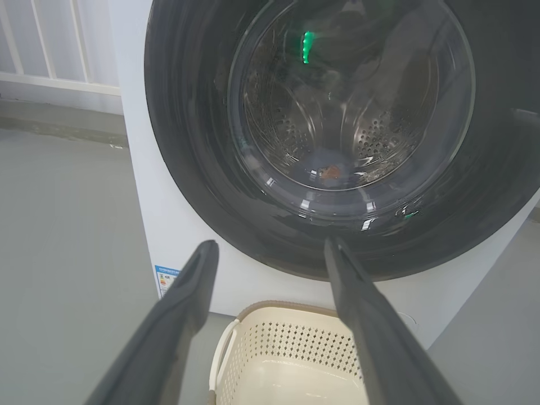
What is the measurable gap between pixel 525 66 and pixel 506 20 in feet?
0.159

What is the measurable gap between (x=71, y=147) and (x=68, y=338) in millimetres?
813

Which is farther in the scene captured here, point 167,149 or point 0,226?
point 0,226

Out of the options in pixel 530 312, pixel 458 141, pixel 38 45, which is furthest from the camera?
pixel 38 45

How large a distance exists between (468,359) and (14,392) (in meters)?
0.813

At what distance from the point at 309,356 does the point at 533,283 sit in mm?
713

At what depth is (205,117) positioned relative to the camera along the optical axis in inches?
12.93

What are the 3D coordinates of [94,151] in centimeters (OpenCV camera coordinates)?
(-65.9, -19.1, 104.0)

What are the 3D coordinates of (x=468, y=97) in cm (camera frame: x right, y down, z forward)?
(21.2, -11.2, 27.8)

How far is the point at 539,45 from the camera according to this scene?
0.755ft

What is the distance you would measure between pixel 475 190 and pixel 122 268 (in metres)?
0.696

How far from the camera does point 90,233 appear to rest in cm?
73.0

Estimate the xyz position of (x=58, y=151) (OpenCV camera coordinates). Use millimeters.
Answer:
(-790, -192, 1028)

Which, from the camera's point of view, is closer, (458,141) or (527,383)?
(458,141)

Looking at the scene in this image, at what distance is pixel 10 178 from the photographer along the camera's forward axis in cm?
86.7

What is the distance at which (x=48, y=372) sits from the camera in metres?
0.455

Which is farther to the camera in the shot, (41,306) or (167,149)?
(41,306)

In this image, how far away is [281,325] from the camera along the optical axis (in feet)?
1.591

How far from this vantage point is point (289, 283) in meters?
0.491

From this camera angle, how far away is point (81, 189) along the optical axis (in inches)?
33.76

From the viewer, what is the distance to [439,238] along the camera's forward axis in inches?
13.67

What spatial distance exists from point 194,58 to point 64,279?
1.938 ft

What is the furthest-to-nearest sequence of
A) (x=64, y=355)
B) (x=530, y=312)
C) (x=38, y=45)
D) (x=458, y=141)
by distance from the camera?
1. (x=38, y=45)
2. (x=530, y=312)
3. (x=64, y=355)
4. (x=458, y=141)
